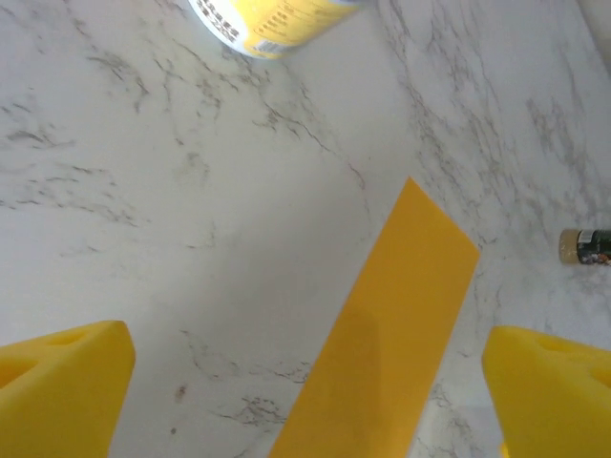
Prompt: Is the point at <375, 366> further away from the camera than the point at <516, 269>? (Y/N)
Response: N

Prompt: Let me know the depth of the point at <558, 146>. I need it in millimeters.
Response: about 384 millimetres

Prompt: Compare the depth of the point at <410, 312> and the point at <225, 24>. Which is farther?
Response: the point at <410, 312>

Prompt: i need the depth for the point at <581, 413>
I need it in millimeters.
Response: about 62 millimetres

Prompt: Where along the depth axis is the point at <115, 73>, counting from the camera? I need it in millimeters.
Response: about 151 millimetres

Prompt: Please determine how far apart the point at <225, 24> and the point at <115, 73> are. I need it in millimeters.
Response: about 52 millimetres

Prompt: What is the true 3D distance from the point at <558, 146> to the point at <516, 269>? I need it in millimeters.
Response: about 150 millimetres

